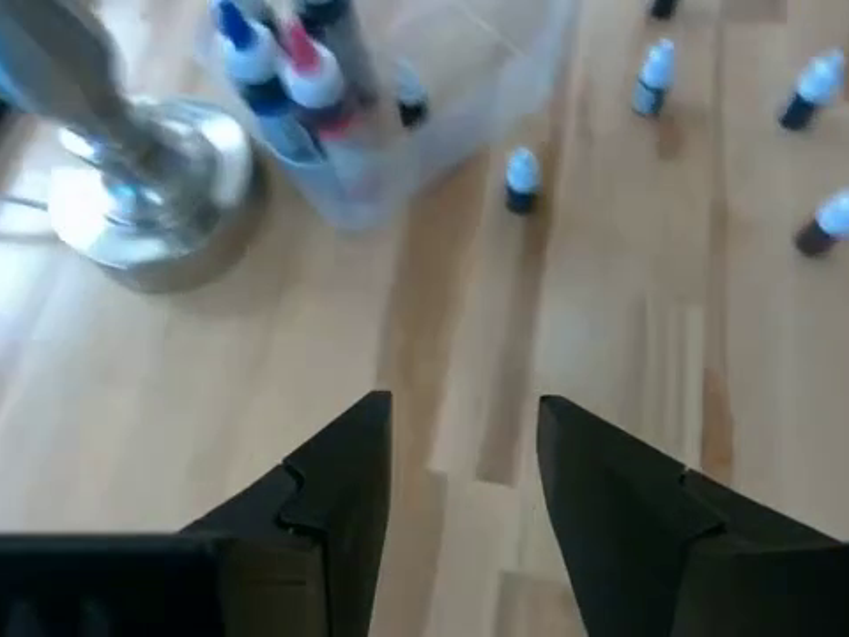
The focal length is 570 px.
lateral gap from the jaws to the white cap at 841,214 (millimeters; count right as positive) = 200
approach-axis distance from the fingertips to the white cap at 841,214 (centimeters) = 19.2
